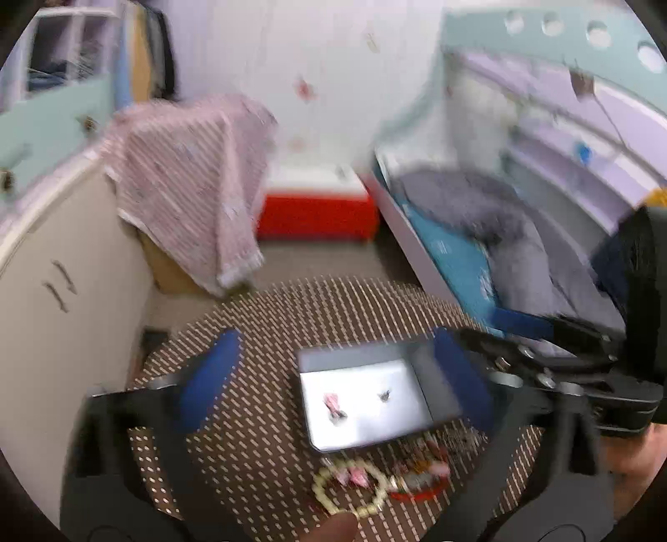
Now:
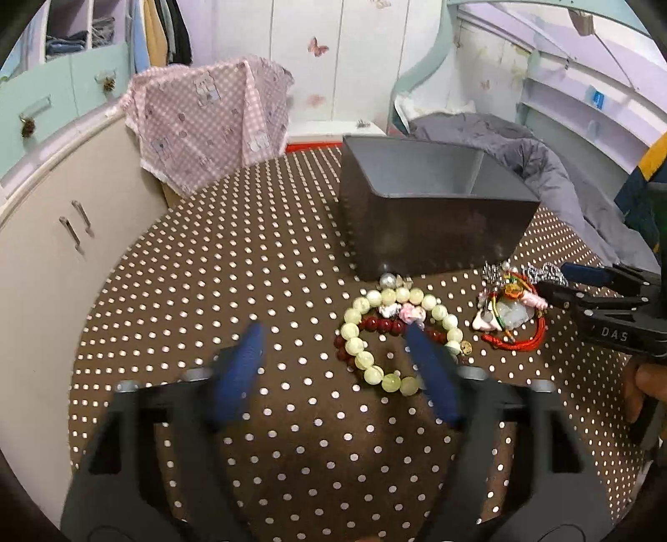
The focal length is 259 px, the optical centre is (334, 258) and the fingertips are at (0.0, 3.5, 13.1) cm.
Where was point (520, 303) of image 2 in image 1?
[426, 472]
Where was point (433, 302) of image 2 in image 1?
[371, 467]
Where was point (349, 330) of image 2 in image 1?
[318, 490]
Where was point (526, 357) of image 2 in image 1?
[424, 504]
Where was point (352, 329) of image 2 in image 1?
[320, 490]
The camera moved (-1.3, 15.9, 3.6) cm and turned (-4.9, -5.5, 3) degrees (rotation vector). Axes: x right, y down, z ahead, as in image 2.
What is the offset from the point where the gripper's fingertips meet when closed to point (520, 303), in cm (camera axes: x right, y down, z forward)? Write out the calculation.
Same point in image 1: (426, 472)
Lens distortion: too large to triangulate
Depth by eye ≈ 15.0 cm
Right of the camera ≈ 13.5 cm
Down from the camera ≈ 3.3 cm
Offset = (right, down, depth) - fingertips = (13.5, 3.3, 15.0) - (0.0, 3.5, 13.1) = (13.5, -0.2, 1.9) cm
Is that point where the fingertips would close? no
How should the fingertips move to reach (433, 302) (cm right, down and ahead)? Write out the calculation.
Same point in image 1: (371, 467)
Lens distortion: too large to triangulate
Depth by eye ≈ 14.9 cm
Right of the camera ≈ 6.1 cm
Down from the camera ≈ 2.8 cm
Offset = (right, down, depth) - fingertips = (6.1, 2.8, 14.9) - (0.0, 3.5, 13.1) = (6.1, -0.7, 1.8) cm
Is that point where the fingertips would close? no
